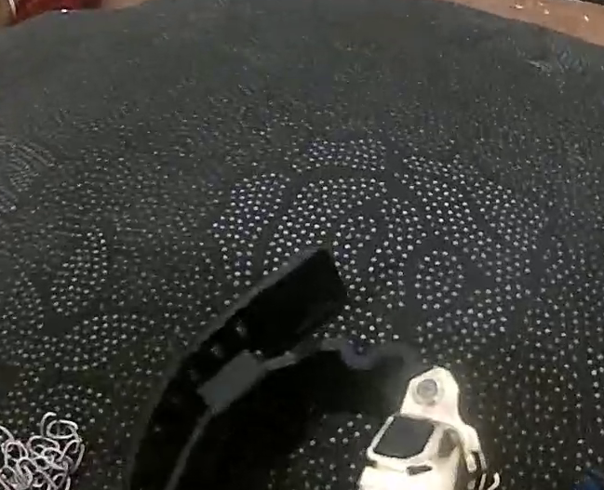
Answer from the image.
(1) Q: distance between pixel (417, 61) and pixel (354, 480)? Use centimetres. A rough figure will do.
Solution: 16 cm.
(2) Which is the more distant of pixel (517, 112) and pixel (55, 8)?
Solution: Pixel (55, 8).
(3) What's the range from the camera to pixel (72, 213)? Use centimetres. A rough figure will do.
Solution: 18 cm.
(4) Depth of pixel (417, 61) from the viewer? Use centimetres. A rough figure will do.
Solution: 21 cm.
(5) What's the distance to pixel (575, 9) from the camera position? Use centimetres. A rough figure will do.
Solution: 118 cm.
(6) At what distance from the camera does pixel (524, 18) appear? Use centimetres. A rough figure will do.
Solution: 115 cm.
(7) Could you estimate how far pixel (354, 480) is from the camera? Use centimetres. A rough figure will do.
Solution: 11 cm.
